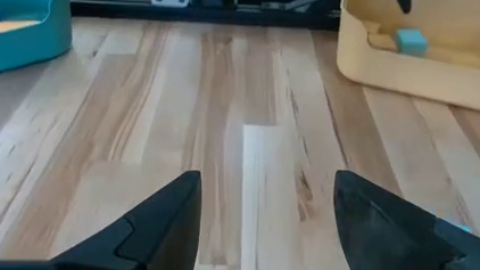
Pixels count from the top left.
finger-to-yellow bin at pixel <458, 83> gap:
13.5 inches.
the small teal block at pixel <411, 41> depth along approach from fingertips:
13.6 inches.
the small teal block at pixel <411, 41> left-right relation to gripper:
Right.
